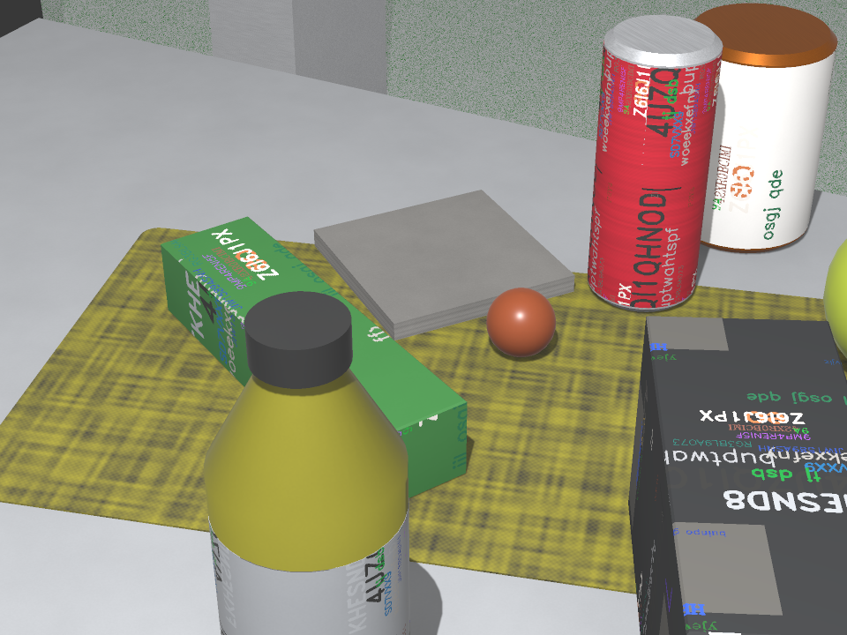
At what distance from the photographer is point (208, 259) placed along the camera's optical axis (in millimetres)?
688

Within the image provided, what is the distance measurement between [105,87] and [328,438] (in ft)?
1.897

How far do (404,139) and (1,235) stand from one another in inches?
9.42

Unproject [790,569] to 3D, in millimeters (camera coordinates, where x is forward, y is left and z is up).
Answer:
(437, -108, -74)

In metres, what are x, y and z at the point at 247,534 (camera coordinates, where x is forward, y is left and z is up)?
(0.425, 0.050, -0.062)

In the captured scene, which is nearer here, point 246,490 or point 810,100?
point 246,490

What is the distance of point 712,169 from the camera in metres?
0.745

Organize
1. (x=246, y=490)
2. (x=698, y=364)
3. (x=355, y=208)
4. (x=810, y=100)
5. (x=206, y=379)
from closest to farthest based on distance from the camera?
1. (x=246, y=490)
2. (x=698, y=364)
3. (x=206, y=379)
4. (x=810, y=100)
5. (x=355, y=208)

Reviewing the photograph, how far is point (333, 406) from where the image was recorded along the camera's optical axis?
0.419m

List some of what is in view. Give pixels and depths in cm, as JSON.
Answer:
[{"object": "can", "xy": [766, 124], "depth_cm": 72.3}, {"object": "tile", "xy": [438, 262], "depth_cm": 74.1}]

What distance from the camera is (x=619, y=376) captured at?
676 mm

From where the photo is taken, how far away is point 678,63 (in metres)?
0.646

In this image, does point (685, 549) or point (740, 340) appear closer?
point (685, 549)

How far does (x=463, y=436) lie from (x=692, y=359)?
0.116 m

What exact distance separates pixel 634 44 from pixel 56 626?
0.345 meters

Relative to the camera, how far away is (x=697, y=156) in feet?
2.218

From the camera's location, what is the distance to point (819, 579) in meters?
0.433

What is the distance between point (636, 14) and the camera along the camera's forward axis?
307.0 cm
